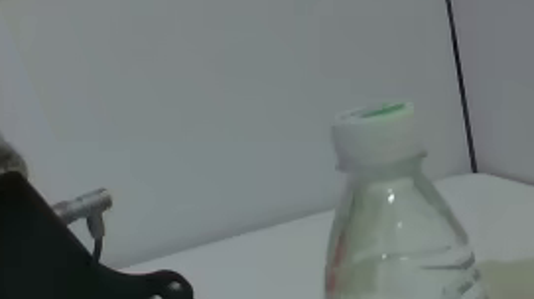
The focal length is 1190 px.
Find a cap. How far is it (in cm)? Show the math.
Position in the image: (377, 134)
Opposite edges: (336, 146), (414, 125)
Apparent size = √((414 - 336)² + (146 - 125)²) = 81 px
True size ≈ 2.8 cm
Depth = focal length × true size / apparent size = 1190 × 2.8 / 81 = 41.1 cm
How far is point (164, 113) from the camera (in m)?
0.944
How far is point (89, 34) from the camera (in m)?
0.916
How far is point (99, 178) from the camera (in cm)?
93.2
